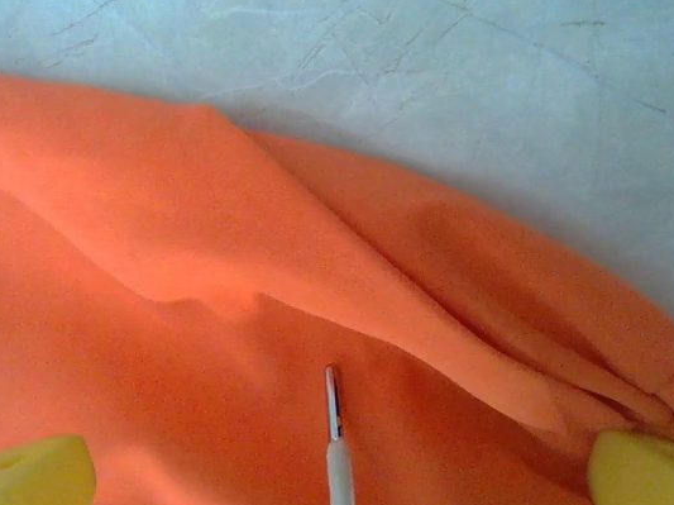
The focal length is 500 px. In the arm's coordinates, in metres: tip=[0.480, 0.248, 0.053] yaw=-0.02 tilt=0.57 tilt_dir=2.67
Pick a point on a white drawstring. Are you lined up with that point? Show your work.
White drawstring: at (337, 473)
Where the gripper would land: (384, 411)
Gap right in the image ≈ -0.006 m
Gap up in the image ≈ -0.010 m
Image right, in the arm's axes = (cos(yaw), sin(yaw)) = (cos(-0.02), sin(-0.02)) = (1.000, -0.020)
Image up, in the arm's axes = (-sin(yaw), cos(yaw)) = (0.020, 1.000)
Move = gap right × image right + gap up × image up = -0.006 × (1.000, -0.020) + (-0.010) × (0.020, 1.000) = (-0.006, -0.010) m
Goal = tip + move = (0.480, 0.248) + (-0.006, -0.010) = (0.474, 0.238) m
Length of the move = √((-0.006)² + (-0.010)²) = 0.012 m
Lined up (within 0.02 m)? 0.012 < 0.02, so yes
